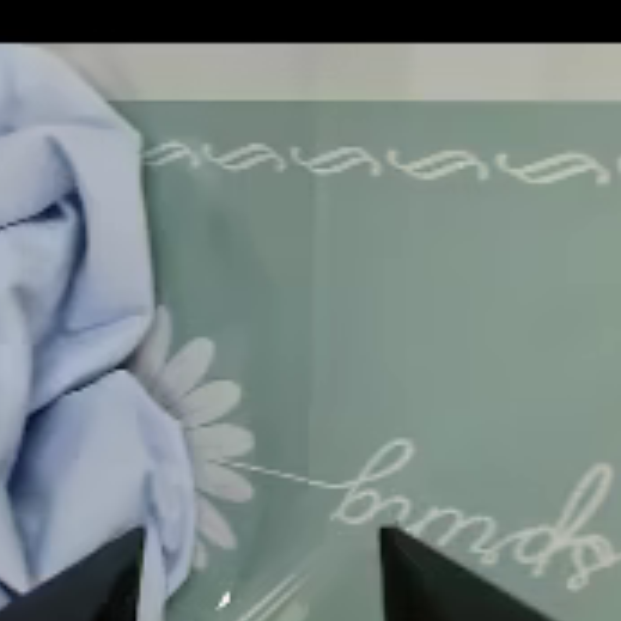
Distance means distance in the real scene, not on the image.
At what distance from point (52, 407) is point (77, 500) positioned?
0.04 m

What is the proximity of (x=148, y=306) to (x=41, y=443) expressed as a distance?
0.06m

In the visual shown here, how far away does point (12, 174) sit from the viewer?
0.957 ft

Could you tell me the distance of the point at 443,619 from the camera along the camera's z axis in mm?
149

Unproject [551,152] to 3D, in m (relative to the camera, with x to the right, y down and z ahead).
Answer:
(0.070, -0.046, 0.251)

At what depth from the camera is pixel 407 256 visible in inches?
10.73

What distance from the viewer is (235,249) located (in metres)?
0.30

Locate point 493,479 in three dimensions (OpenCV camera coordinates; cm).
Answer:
(6.0, 5.5, 26.9)

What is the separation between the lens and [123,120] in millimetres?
305

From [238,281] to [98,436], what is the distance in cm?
7.5

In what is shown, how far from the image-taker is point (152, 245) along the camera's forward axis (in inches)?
12.18

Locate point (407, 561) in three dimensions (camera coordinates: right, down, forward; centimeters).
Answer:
(2.0, 5.2, 16.9)

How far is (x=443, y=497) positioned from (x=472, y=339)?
0.05m

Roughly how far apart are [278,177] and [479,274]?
0.08 m

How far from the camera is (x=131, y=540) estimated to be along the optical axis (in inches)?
6.98

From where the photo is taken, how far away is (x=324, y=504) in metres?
0.29

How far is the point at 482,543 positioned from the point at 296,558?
2.75 inches

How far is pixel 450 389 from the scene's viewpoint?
272 millimetres
